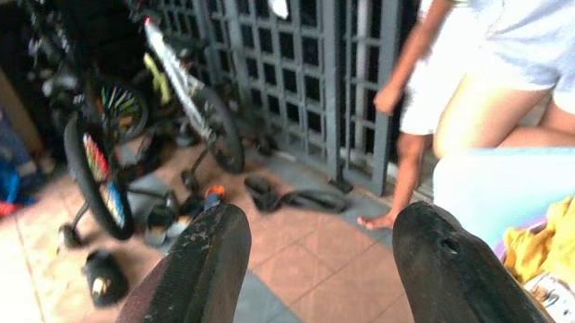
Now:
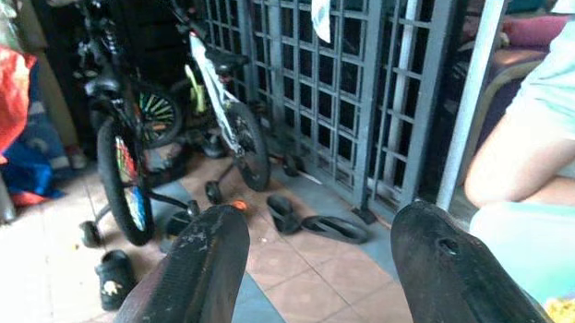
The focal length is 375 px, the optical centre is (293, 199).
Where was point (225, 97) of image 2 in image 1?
[189, 84]
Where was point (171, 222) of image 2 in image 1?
[151, 215]
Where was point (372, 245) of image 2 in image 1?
[351, 213]
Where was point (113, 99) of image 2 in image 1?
[73, 97]
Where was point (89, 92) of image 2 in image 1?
[48, 93]
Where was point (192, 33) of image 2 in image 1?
[146, 21]
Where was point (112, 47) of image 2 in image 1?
[64, 43]
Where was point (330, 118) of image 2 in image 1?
[297, 94]
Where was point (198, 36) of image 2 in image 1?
[153, 22]
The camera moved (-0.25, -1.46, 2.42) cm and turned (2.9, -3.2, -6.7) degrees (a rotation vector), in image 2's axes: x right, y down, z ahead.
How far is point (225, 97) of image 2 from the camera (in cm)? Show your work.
Match in image 1: (189, 84)
Lens distortion: small
Without the rotation = (189, 84) rotated by (-2.9, 3.2, 6.7) degrees = (225, 96)
Shift in y = 96 - 97 = -1 px, too small to triangulate
Depth: about 151.5 cm
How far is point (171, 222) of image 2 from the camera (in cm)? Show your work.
Match in image 1: (151, 215)
Lens distortion: small
Without the rotation = (151, 215) rotated by (-2.9, 3.2, 6.7) degrees = (172, 218)
Shift in y = 218 - 222 = -4 px, too small to triangulate
Depth: about 133.3 cm
